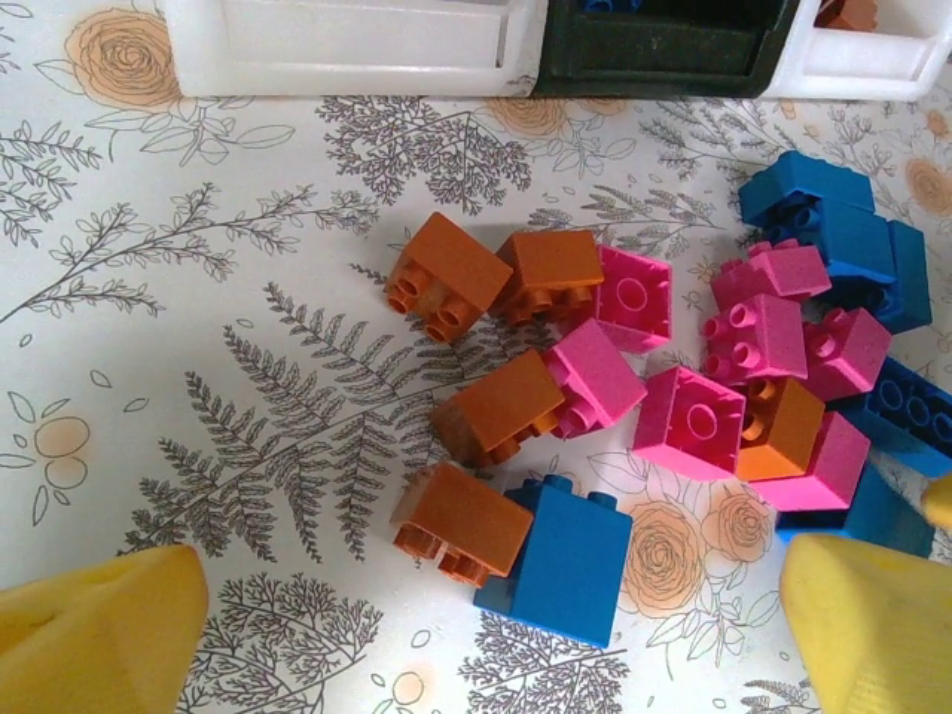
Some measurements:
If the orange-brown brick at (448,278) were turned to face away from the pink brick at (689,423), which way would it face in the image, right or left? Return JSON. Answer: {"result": "left"}
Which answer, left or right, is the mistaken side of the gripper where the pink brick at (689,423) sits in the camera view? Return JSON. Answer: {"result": "left"}
